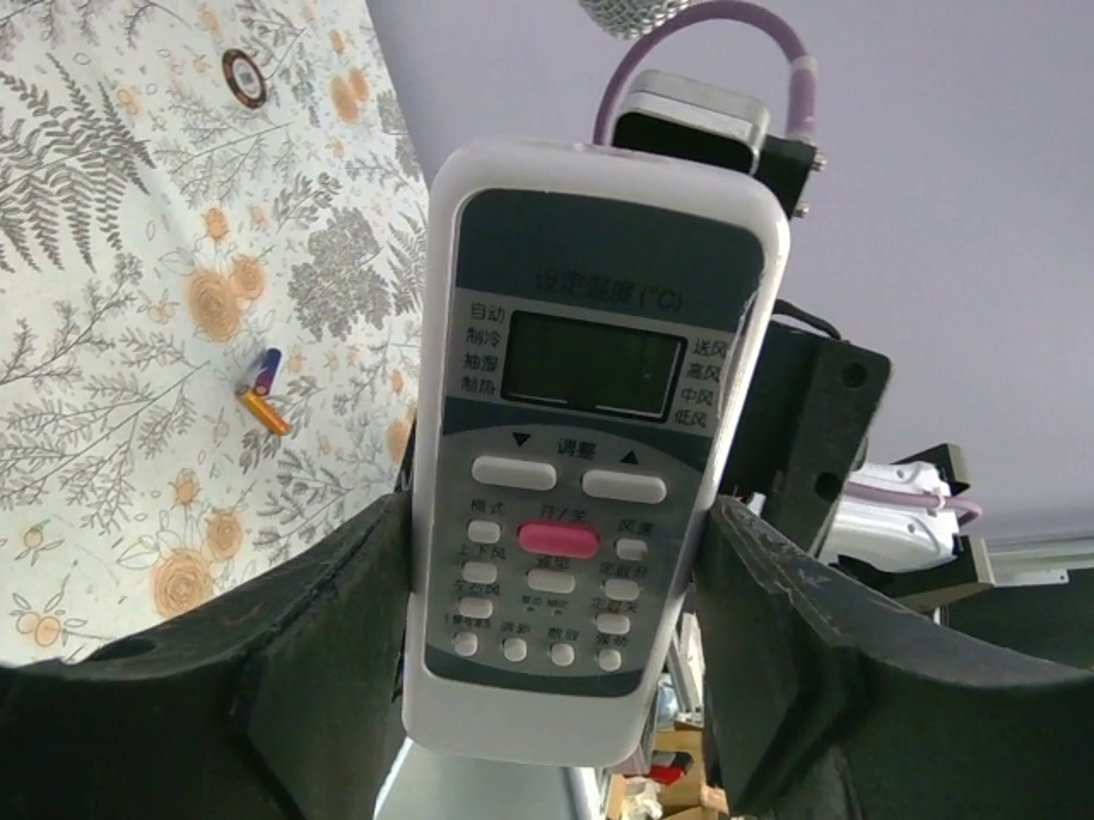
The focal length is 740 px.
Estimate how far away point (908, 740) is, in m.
0.062
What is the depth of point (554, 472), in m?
0.129
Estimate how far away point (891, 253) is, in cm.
73.9
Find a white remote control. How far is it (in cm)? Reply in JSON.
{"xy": [607, 248], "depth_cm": 11.2}
